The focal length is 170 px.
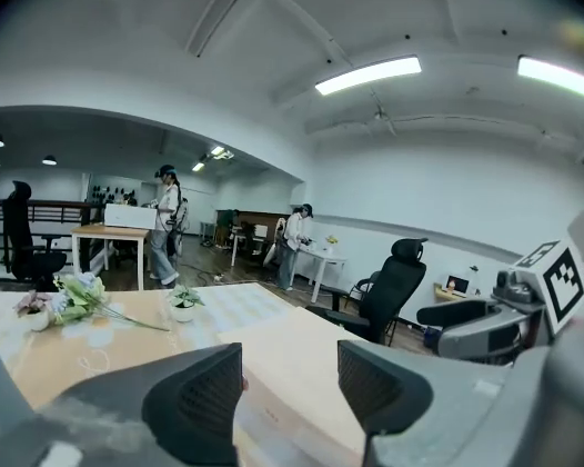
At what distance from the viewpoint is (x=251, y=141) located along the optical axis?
2.558 meters

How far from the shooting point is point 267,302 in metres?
0.536

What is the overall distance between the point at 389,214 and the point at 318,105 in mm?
2198

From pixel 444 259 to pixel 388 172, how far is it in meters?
1.546

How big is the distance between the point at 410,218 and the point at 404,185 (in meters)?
0.519

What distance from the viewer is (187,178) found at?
5.022m

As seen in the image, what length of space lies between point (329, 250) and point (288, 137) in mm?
2222

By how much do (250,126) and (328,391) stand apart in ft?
10.257

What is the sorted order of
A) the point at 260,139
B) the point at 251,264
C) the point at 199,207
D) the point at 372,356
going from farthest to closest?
the point at 199,207 > the point at 251,264 > the point at 260,139 > the point at 372,356

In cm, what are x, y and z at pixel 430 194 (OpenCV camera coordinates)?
(194.5, -62.1, 201.4)

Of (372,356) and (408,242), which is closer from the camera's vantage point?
(372,356)

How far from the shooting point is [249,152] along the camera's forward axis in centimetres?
255.7

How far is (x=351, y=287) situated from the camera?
2703 millimetres

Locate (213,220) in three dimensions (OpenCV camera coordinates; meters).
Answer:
(-2.801, -0.510, 5.759)

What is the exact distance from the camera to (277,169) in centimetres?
305.3

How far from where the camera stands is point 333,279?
9.691ft

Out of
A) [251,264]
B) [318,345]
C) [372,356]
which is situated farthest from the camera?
[251,264]

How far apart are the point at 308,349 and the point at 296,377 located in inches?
2.71

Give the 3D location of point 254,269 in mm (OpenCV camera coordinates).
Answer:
(-823, 789, 3591)

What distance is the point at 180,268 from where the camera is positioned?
265.2 centimetres

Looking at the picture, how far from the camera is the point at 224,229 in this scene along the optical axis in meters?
5.166

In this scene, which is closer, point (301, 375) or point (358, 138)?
point (301, 375)
